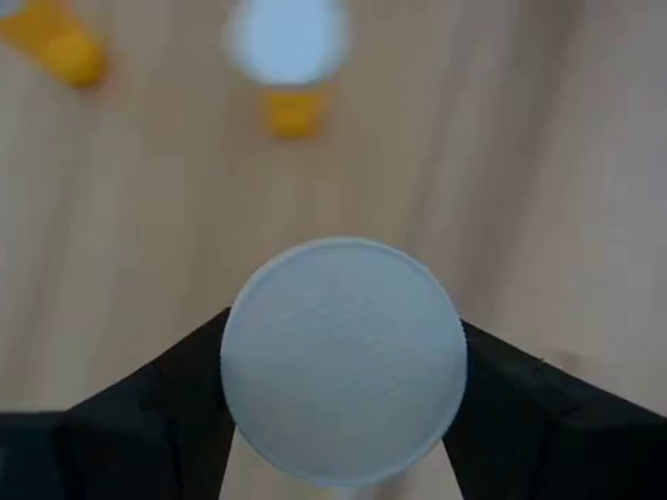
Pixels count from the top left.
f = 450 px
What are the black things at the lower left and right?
Gripper fingers
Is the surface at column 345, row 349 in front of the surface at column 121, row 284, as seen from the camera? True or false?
true
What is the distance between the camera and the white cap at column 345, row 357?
It's 7.0 centimetres away.
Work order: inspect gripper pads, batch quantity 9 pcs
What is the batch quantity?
9 pcs
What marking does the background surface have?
It has blurry, wood-like streaks in light and darker brown.
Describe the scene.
Two dark gripper fingers hold an object with a round, pale top above a light wood-look surface. In the blurry background, there are orange items, one with a whitish round part next to it. The view looks down from the gripper.
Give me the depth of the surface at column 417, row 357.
It's roughly 7.3 centimetres from the lens.
